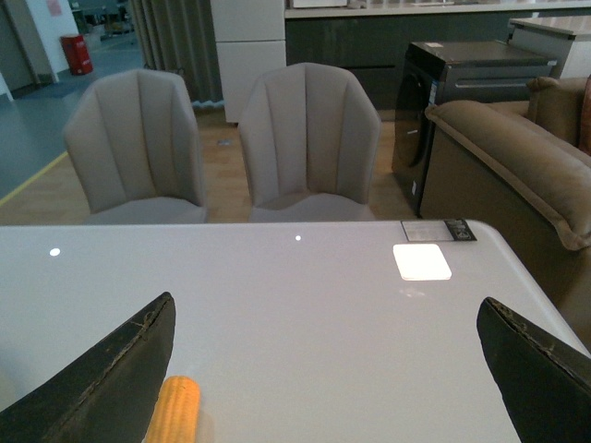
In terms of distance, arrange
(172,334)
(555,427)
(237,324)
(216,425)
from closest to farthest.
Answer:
(555,427) < (172,334) < (216,425) < (237,324)

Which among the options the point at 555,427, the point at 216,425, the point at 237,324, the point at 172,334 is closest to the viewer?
the point at 555,427

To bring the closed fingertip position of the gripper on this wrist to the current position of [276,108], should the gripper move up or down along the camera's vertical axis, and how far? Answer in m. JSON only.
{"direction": "up", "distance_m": 0.388}

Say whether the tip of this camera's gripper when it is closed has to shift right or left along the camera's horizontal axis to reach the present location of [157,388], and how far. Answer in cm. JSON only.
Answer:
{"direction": "left", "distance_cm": 4.2}

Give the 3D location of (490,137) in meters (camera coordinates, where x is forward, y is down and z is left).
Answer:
(1.295, -0.312, -0.691)

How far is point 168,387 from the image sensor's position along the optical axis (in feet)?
1.317

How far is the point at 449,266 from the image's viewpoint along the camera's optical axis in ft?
2.185

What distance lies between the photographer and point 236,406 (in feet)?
1.430

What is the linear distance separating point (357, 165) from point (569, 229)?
1.955 feet

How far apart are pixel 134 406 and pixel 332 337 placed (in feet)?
1.573

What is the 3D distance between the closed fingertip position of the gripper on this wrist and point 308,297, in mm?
514

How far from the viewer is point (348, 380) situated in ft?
1.548

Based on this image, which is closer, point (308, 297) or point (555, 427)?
point (555, 427)

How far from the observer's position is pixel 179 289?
62.9cm

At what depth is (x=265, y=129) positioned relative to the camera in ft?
3.771

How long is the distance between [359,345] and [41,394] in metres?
0.497

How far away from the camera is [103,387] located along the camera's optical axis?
0.224 feet

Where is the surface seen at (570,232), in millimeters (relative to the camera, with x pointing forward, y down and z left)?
(931, 16, -702)

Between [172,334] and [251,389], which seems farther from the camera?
[251,389]

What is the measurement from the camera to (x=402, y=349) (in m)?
0.514

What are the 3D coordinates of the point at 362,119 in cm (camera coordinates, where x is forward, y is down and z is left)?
(111.1, -32.2, -20.1)

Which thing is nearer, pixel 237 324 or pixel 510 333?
pixel 510 333

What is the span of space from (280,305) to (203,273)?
0.164m

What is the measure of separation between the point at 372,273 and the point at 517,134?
2.996 feet

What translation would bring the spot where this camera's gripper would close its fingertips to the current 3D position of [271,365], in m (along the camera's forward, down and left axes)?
(0.390, 0.164, 0.041)

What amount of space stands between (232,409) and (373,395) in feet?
0.568

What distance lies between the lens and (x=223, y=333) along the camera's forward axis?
539 millimetres
